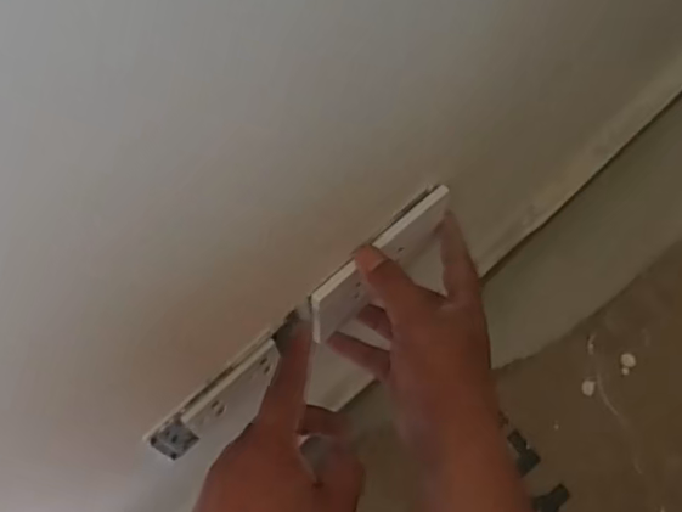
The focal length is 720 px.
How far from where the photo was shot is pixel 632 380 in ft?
2.427

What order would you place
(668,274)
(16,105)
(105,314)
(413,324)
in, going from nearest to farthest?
(413,324), (16,105), (105,314), (668,274)

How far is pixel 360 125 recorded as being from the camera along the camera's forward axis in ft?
2.671

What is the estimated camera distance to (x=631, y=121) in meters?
0.749

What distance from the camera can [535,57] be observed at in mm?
822

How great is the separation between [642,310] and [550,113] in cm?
23.6

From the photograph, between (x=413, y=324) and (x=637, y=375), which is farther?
(x=637, y=375)

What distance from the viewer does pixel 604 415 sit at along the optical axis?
2.382 ft

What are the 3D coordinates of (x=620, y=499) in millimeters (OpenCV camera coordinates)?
(273, 238, 692)

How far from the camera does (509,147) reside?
30.69 inches

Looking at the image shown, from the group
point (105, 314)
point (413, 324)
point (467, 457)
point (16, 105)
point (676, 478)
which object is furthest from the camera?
point (676, 478)

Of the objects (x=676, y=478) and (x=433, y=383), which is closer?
(x=433, y=383)

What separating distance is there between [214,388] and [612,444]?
46.1 centimetres

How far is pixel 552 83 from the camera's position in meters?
0.799

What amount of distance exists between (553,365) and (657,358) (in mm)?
110

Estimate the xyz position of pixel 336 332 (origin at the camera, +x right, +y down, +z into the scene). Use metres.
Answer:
(-0.003, 0.053, 0.505)

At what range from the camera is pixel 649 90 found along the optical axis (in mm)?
757

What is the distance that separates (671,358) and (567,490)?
0.598ft

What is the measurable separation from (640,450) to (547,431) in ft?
0.302

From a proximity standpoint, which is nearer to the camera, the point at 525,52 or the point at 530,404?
the point at 530,404

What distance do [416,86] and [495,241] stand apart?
0.224m

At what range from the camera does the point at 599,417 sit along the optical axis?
0.725 meters

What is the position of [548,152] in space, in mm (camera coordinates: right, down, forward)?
(221, -109, 758)
